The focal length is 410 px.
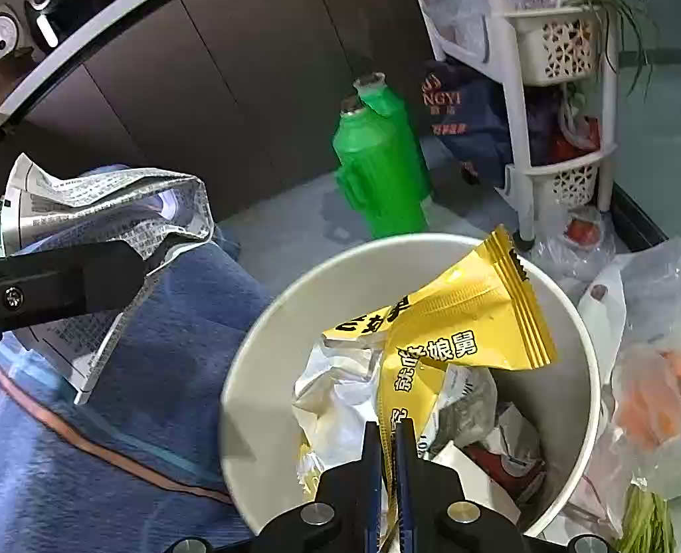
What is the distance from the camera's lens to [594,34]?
46.5cm

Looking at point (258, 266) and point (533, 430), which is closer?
point (533, 430)

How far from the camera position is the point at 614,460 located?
37.9 centimetres

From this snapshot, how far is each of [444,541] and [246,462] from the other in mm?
166

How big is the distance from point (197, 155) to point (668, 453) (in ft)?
4.048

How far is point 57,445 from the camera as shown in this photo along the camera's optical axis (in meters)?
0.125

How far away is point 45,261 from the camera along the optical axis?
86mm

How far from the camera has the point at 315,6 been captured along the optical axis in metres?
0.858

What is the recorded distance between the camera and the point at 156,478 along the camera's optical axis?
0.165m

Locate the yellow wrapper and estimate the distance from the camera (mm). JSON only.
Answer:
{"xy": [465, 317], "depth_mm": 118}

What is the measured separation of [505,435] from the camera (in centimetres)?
27.6

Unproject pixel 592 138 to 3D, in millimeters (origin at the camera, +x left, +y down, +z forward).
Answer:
(-483, -295, 666)

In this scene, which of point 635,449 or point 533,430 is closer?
point 533,430

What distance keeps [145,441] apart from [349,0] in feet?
3.411

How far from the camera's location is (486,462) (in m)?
0.278

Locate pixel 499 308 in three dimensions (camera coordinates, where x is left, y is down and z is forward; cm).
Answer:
(-4.7, 0.9, 11.4)

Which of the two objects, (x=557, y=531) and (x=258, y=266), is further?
(x=258, y=266)

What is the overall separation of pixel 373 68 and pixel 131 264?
106.1cm
